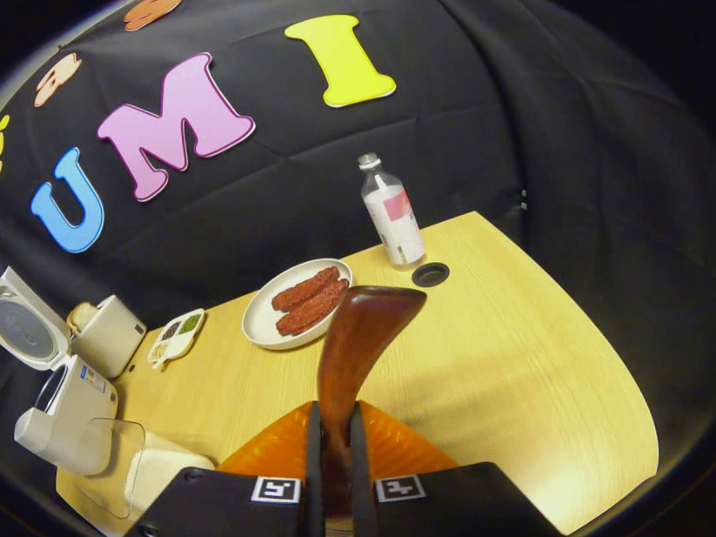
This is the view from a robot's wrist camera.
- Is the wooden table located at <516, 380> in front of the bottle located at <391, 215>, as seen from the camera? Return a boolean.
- true
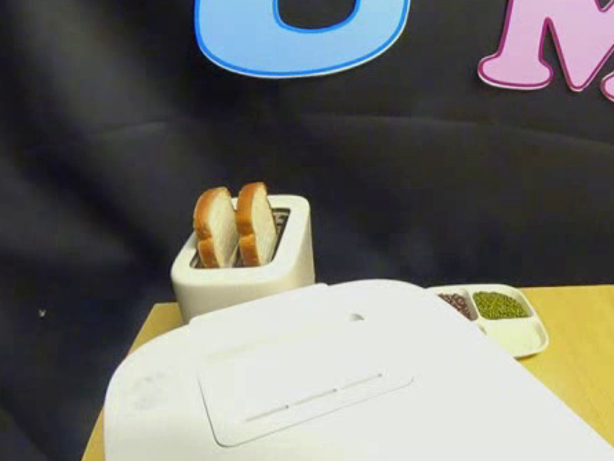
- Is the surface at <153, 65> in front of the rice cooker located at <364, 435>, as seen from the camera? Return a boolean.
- false
